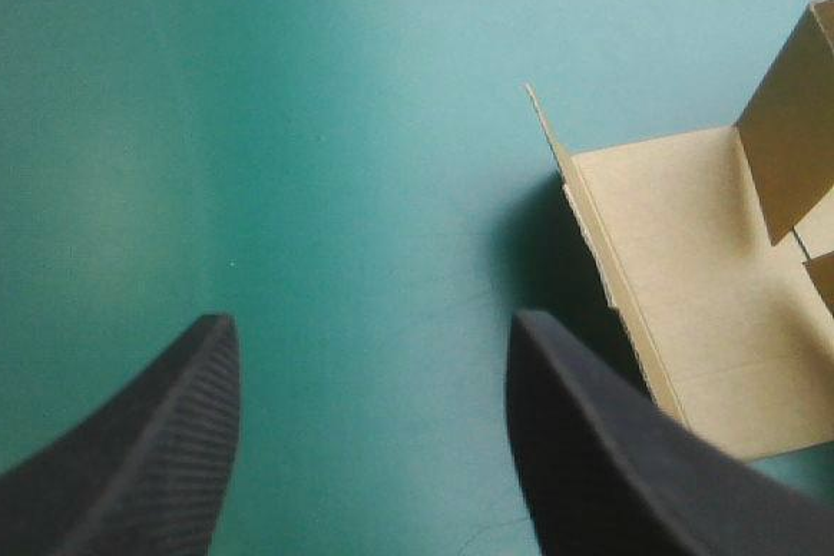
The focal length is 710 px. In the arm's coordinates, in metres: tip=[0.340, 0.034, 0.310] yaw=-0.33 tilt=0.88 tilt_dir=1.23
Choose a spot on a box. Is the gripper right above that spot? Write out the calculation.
Box: pixel (708, 225)
Spot straight below the gripper: (378, 502)
Gap right in the picture: about 0.183 m
Gap up in the picture: about 0.131 m
Picture right, in the arm's axes = (cos(yaw), sin(yaw)) = (cos(-0.33), sin(-0.33)) = (0.946, -0.324)
Picture up, in the arm's axes = (-sin(yaw), cos(yaw)) = (0.324, 0.946)
Move = gap right * picture right + gap up * picture up = 0.183 * (0.946, -0.324) + 0.131 * (0.324, 0.946) = (0.216, 0.065) m
Goal = tip + move = (0.340, 0.034) + (0.216, 0.065) = (0.556, 0.099) m
Distance to move = sqrt(0.216^2 + 0.065^2) = 0.226 m
Lined up (within 0.02 m)? 0.226 >= 0.02, so no
